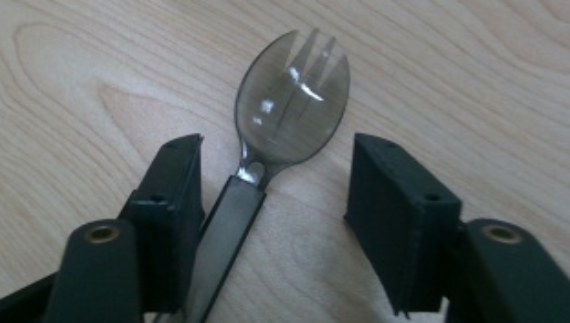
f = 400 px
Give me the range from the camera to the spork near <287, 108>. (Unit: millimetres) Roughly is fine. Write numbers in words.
Ninety-eight millimetres.

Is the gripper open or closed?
It is open.

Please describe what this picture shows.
A dark, see-through plastic spork with a grey handle lies on a light wood-grain surface between two black gripper fingers.

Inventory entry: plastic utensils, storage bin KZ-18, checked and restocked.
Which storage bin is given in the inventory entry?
The storage bin is KZ-18.

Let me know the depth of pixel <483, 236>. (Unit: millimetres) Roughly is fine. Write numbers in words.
Sixty-nine millimetres.

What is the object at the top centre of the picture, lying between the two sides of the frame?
It is a spork.

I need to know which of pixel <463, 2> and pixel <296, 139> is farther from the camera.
Pixel <463, 2>.

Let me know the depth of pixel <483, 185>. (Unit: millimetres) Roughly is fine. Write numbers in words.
One hundred twenty millimetres.

